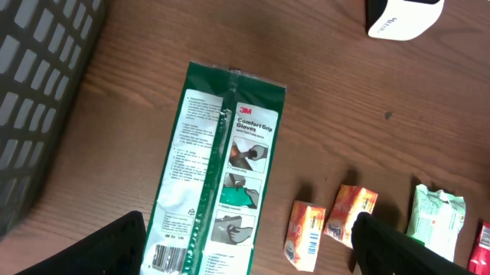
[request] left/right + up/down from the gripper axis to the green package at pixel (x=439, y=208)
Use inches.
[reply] 11 inches right and 7 inches down.
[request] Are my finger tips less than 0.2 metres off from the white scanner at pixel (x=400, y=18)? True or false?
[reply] False.
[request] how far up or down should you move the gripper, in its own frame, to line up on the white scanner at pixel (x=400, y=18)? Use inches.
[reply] 3 inches up.
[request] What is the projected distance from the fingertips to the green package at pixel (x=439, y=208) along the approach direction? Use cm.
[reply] 20 centimetres.
